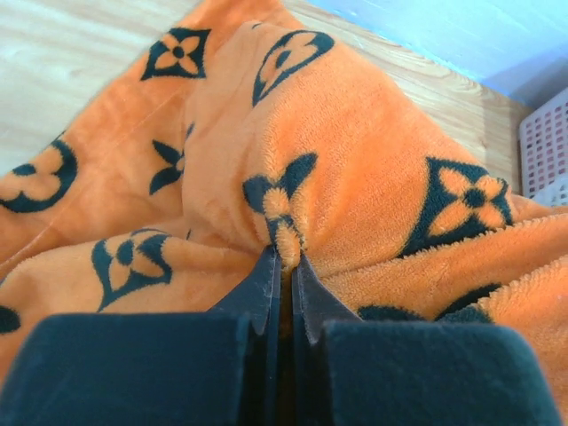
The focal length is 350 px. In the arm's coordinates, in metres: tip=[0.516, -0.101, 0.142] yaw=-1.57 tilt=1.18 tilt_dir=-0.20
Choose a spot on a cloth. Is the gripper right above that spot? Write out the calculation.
Cloth: at (249, 135)
Spot straight below the gripper: (287, 259)
Offset right in the picture ≈ -0.023 m
Offset up in the picture ≈ 0.050 m
Picture right, in the arm's axes = (cos(yaw), sin(yaw)) = (cos(-1.57), sin(-1.57)) = (0.001, -1.000)
Picture up, in the arm's axes = (-sin(yaw), cos(yaw)) = (1.000, 0.001)
Move = offset right × picture right + offset up × picture up = -0.023 × (0.001, -1.000) + 0.050 × (1.000, 0.001) = (0.050, 0.023) m
Goal = tip + move = (0.516, -0.101) + (0.050, 0.023) = (0.566, -0.078) m
Length of the move = √(0.050² + 0.023²) = 0.055 m
Lined up (within 0.02 m)? 0.055 ≥ 0.02, so no
